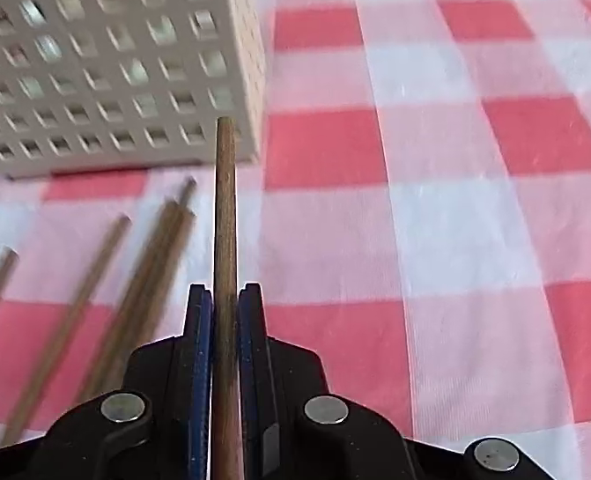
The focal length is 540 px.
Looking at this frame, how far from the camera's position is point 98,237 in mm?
232

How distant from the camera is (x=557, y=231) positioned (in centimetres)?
21.0

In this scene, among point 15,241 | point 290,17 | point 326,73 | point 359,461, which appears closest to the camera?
point 359,461

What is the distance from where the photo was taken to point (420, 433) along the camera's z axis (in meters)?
0.167

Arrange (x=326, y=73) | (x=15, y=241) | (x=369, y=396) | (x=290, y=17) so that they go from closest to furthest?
(x=369, y=396), (x=15, y=241), (x=326, y=73), (x=290, y=17)

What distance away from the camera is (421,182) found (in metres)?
0.235

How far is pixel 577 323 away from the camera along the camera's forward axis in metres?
0.183

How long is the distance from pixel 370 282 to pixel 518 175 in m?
0.088

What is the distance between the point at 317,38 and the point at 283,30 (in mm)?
26

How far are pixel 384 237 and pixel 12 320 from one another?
0.520ft

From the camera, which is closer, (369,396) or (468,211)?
(369,396)

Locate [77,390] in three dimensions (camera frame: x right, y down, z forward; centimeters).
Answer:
(-7.8, 5.8, 18.4)

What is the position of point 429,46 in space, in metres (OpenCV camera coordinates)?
(0.082, -0.112, 0.302)

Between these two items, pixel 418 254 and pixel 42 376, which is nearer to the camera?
pixel 42 376

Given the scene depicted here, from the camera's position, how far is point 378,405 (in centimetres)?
17.5

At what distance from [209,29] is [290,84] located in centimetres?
10.0

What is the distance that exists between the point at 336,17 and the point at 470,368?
0.812 feet

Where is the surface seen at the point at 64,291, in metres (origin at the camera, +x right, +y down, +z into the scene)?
(-0.096, 0.024, 0.214)

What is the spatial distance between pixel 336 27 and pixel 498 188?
0.529 feet

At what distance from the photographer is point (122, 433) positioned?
7.6cm

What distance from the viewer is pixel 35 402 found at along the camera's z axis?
181 millimetres

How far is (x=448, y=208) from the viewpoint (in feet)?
0.736

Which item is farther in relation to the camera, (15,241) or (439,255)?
(15,241)
